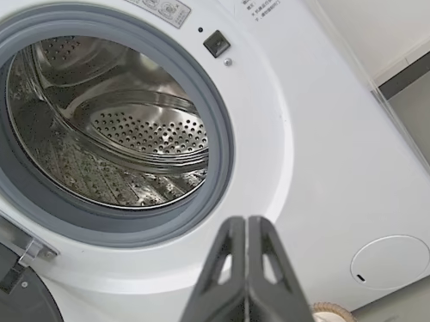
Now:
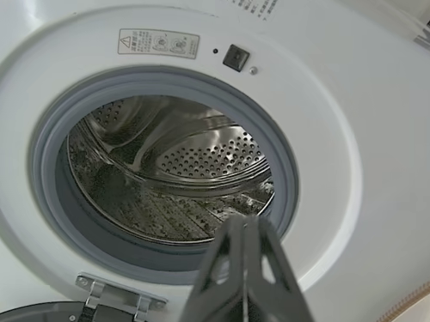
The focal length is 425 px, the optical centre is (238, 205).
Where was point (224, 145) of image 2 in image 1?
[164, 125]
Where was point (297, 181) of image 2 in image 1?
[226, 182]
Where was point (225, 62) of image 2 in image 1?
[206, 44]
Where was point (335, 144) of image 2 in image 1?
[274, 157]
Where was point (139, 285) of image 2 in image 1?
[36, 228]
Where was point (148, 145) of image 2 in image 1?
[88, 96]
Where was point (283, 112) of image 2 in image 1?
[239, 111]
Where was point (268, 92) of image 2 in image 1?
[234, 88]
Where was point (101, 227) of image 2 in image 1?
[17, 158]
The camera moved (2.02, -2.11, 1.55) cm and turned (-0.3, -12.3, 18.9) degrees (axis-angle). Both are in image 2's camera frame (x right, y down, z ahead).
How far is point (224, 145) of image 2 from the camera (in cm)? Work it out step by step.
In image 1: (164, 125)
Lens distortion: small
Without the rotation = (164, 125) rotated by (0.3, 12.3, -18.9) degrees = (233, 137)
Parallax in x = 233 - 224 = 9 px, too small to triangulate
Estimated depth ≈ 92.7 cm
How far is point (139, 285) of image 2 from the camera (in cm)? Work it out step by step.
In image 1: (36, 228)
Lens distortion: small
Without the rotation = (36, 228) rotated by (0.3, 12.3, -18.9) degrees = (154, 270)
Parallax in x = 154 - 139 = 15 px
Pixels from centre = 154 - 238 = -84 px
Depth = (focal length × move right - pixels from centre × move ahead) / parallax = (425 × 2.02 - (-84) × 1.55) / 15 = (858.5 - (-130.2)) / 15 = 988.7 / 15 = 65.9 cm
